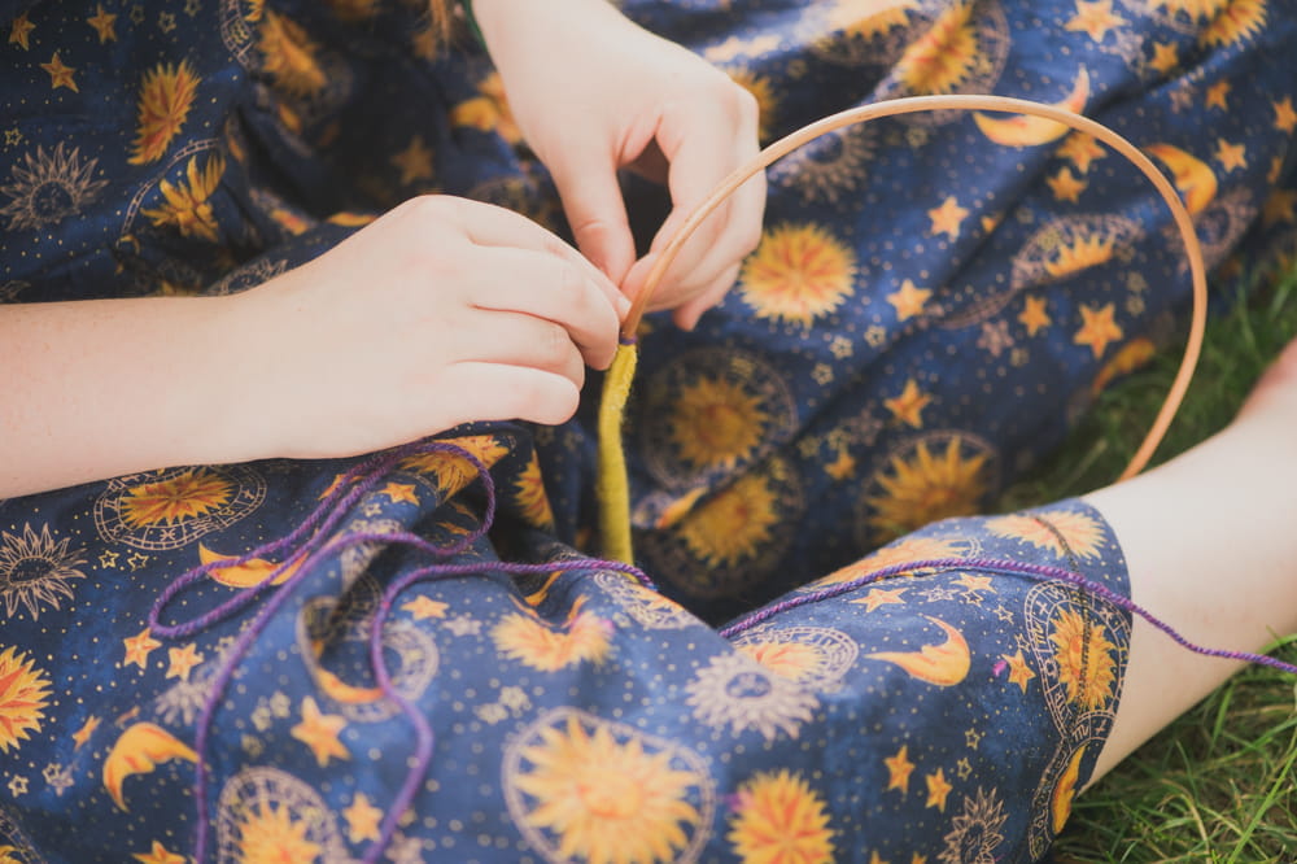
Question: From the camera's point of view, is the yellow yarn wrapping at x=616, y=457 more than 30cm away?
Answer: Yes.

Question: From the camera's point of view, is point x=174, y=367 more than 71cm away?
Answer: No.

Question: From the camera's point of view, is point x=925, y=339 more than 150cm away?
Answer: No.

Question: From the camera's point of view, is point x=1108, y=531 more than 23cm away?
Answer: Yes.

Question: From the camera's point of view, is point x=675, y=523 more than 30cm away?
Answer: Yes.

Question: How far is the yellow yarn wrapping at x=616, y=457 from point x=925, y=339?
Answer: 13.0cm or so.

